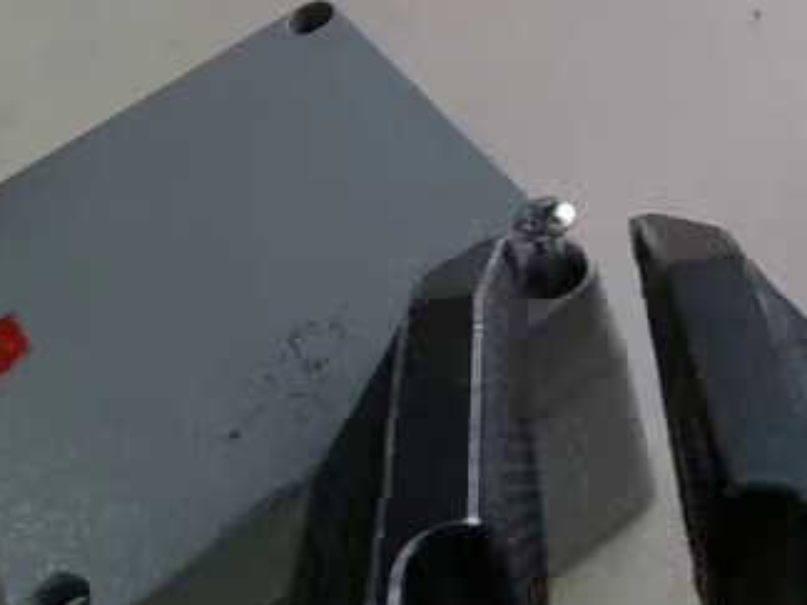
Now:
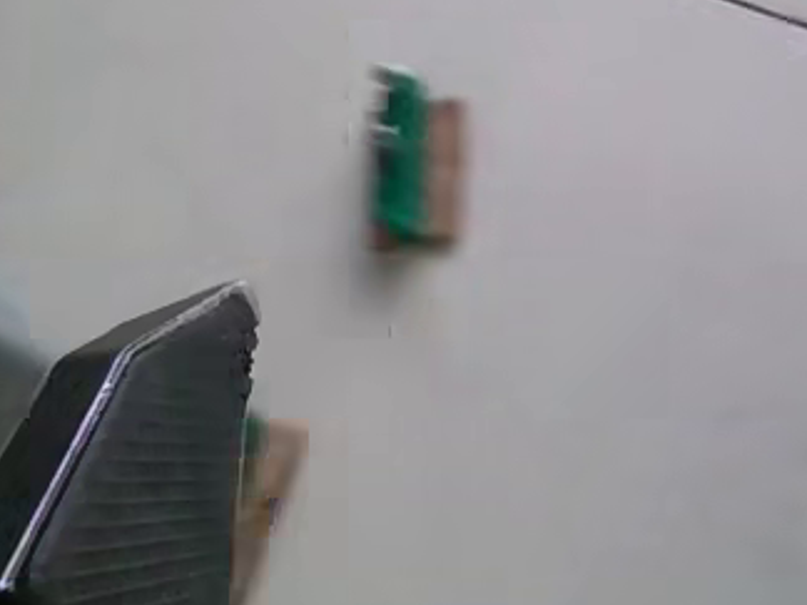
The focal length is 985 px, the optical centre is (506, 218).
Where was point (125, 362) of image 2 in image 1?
on the gripper
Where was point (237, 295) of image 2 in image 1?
on the gripper
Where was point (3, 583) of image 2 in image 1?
on the gripper
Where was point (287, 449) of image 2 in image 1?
out of view
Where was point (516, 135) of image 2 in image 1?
out of view
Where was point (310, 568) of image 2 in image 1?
out of view
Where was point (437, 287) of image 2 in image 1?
out of view
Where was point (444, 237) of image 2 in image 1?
out of view
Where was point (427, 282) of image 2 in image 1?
out of view
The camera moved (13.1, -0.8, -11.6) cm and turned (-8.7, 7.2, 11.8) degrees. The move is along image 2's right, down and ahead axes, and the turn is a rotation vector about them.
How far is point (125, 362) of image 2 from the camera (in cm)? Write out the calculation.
Same point in image 1: it moves with the camera, so can't triangulate
Estimated depth ~ 7.6 cm
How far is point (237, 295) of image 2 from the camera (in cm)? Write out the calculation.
Same point in image 1: it moves with the camera, so can't triangulate
Estimated depth ~ 10.3 cm
